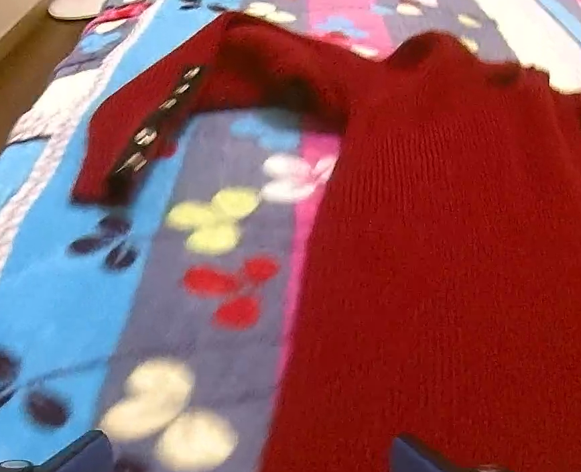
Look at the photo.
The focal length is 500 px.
From the camera's point of view, is the spot at (153,351) more than 0.6 m away? Yes or no?
No
Find the depth of the spot at (384,251). I need it in m. Roughly is fine. Tell me briefly.
It's about 0.34 m away.
is the camera less than 1 m away from the spot at (572,96)
Yes or no?
Yes
Estimate the true distance between the spot at (430,414) and the spot at (348,320). I need it in m. Roughly is fine. Tell me briefly.
It's about 0.08 m.
